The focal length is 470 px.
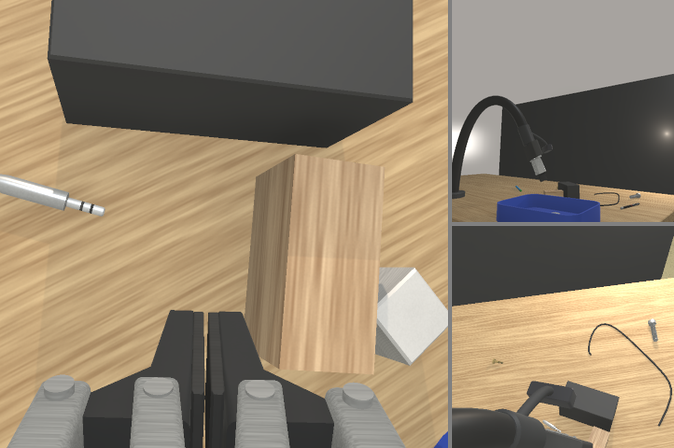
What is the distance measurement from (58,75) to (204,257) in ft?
0.280

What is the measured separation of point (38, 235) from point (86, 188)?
2.5 cm

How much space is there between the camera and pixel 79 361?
16.8cm

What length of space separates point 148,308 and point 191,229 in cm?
3.4

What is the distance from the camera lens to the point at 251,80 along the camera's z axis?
0.428 ft

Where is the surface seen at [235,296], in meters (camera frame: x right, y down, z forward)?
(0.004, 0.029, 0.184)

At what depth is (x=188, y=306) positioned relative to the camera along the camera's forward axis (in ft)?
0.588

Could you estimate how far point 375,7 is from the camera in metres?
0.142

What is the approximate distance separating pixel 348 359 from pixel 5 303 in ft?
0.386

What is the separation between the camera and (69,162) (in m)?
0.173

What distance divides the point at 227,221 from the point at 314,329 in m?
0.057

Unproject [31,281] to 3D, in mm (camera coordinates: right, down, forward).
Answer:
(-69, 21, 166)

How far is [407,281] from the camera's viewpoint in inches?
6.86

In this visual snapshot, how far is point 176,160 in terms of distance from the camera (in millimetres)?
183

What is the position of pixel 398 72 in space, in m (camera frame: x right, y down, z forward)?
(0.051, -0.045, 0.142)

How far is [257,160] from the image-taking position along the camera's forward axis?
191mm

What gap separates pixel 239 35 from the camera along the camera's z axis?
0.130m

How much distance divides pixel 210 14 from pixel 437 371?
0.168 meters
